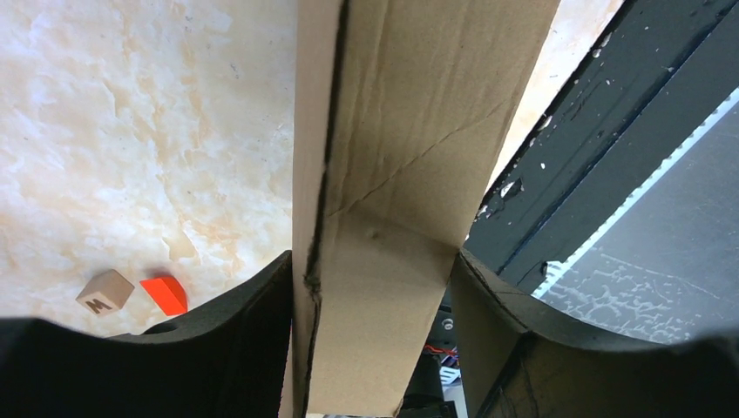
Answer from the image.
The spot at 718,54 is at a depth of 27 cm.
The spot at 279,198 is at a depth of 34 cm.
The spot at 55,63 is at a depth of 26 cm.
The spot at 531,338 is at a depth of 7 cm.
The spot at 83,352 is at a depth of 4 cm.
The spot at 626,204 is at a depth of 35 cm.
